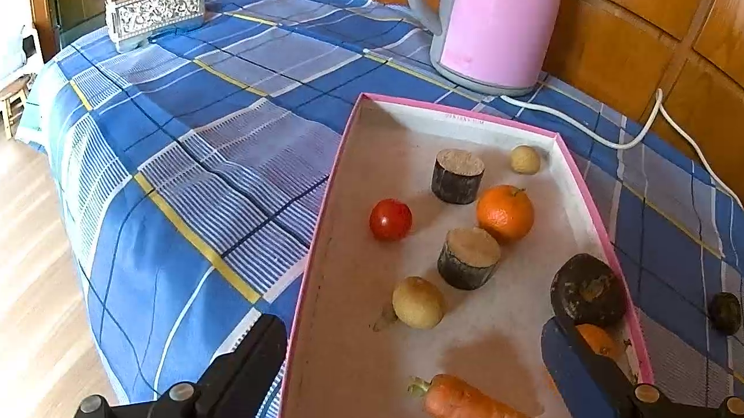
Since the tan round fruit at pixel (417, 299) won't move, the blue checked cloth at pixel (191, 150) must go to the right in the image to meet it.
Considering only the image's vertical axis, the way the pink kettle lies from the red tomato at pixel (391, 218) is up.
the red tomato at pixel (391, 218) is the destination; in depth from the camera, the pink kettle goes closer
